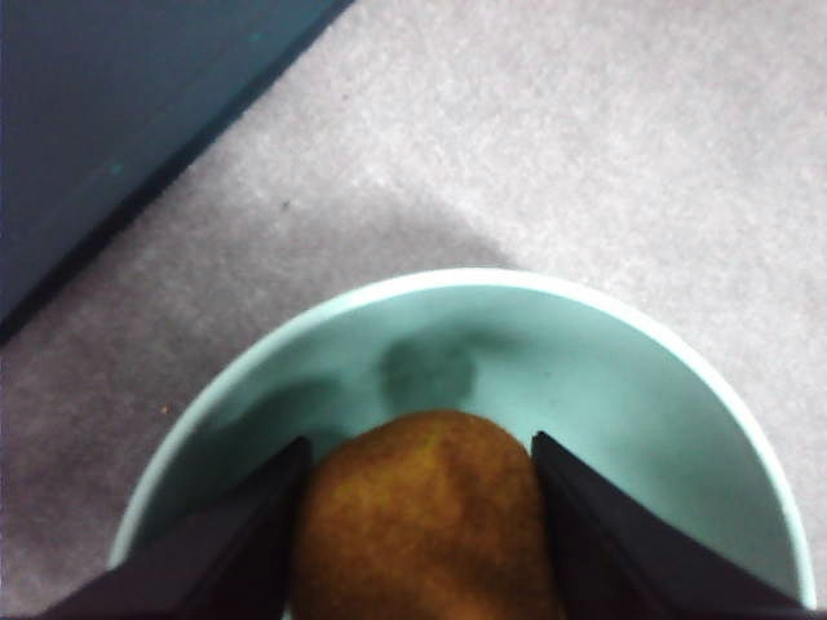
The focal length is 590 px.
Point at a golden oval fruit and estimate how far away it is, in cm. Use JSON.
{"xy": [420, 530], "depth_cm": 9.2}
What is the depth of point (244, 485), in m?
0.099
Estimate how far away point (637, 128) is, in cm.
17.7
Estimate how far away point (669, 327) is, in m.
0.171
